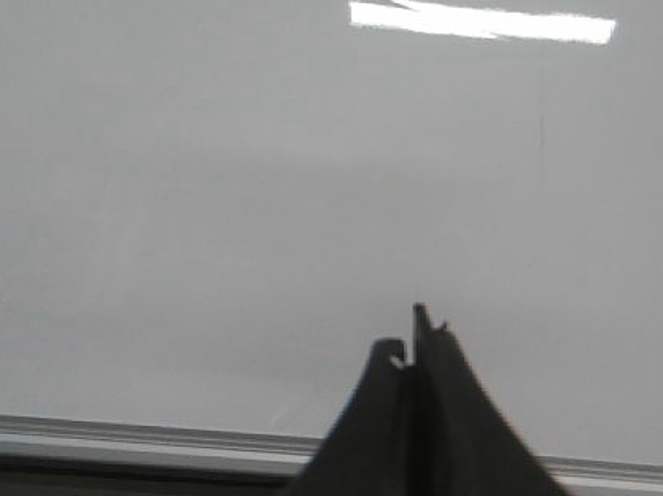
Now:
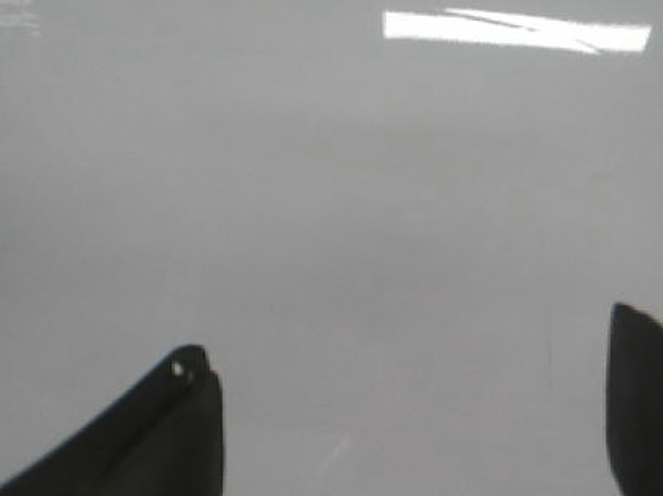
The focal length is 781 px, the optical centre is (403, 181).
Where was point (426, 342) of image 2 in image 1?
[393, 108]
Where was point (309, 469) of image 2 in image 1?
[251, 262]
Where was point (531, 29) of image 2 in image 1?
out of view
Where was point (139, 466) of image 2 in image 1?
on the gripper
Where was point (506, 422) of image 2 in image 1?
[486, 203]
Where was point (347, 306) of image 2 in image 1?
[298, 63]
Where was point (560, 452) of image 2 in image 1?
[548, 239]
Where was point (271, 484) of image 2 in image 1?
[205, 280]
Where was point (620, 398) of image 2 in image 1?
on the gripper
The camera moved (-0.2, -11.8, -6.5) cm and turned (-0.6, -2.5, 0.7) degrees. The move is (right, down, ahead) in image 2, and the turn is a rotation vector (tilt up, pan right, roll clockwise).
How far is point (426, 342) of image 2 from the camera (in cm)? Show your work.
In image 1: (393, 108)
Lens distortion: small
Without the rotation = (393, 108) rotated by (0.6, 2.5, -0.7) degrees = (426, 100)
Shift in y = 100 - 342 = -242 px
Pixels from centre = 100 - 181 = -81 px
Depth = (focal length · move down - pixels from centre · move ahead) / shift = (781 · (-11.8) - (-81) · (-6.5)) / (-242) = (-9215.8 - 526.5) / (-242) = -9742.3 / (-242) = 40.3 cm
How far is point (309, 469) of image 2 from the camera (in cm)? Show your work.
In image 1: (251, 262)
Lens distortion: small
Without the rotation = (251, 262) rotated by (0.6, 2.5, -0.7) degrees = (287, 255)
Shift in y = 255 - 469 = -214 px
Pixels from centre = 255 - 181 = 74 px
Depth = (focal length · move down - pixels from centre · move ahead) / shift = (781 · (-11.8) - 74 · (-6.5)) / (-214) = (-9215.8 - (-481)) / (-214) = -8734.8 / (-214) = 40.8 cm
